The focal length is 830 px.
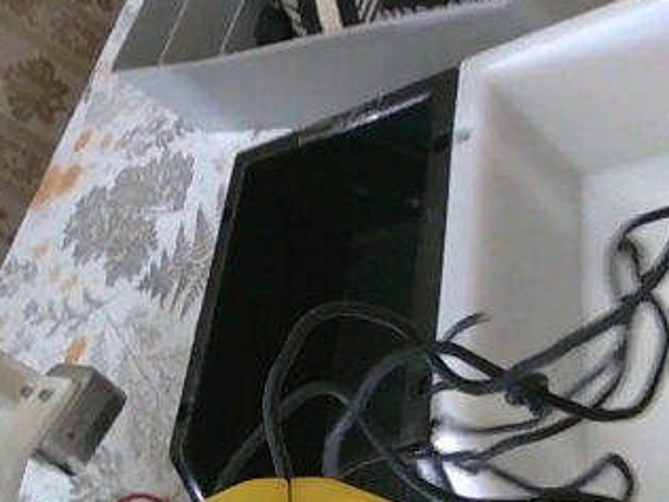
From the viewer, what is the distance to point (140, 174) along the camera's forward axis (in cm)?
60.2

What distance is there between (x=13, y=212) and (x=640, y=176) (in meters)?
0.626

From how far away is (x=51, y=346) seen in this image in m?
0.580

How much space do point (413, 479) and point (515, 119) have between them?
13.7cm

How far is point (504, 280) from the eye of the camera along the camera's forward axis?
0.278 meters

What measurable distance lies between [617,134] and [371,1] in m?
0.128

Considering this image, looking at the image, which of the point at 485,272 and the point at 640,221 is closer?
the point at 485,272

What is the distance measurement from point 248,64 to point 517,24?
159mm

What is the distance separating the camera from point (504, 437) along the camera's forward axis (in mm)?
255

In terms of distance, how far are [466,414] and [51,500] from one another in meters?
0.341

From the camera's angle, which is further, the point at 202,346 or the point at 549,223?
the point at 202,346

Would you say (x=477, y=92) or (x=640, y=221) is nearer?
(x=477, y=92)

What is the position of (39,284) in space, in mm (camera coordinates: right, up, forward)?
(-231, -26, 635)

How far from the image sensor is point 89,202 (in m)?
0.639

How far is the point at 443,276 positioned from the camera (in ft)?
0.881

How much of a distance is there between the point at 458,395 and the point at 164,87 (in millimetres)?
320

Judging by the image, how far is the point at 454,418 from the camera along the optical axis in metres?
0.249

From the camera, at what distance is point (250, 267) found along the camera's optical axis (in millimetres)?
361

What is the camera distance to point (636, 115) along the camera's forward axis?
12.07 inches

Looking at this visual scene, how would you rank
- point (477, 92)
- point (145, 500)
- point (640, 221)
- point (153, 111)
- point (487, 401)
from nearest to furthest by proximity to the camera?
point (487, 401) < point (477, 92) < point (640, 221) < point (145, 500) < point (153, 111)

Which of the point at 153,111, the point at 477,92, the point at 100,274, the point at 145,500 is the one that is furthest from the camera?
the point at 153,111

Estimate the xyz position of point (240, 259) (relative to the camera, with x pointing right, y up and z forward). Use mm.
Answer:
(-41, -3, 357)

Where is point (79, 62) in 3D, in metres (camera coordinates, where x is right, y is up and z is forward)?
(-0.261, 0.193, 0.821)
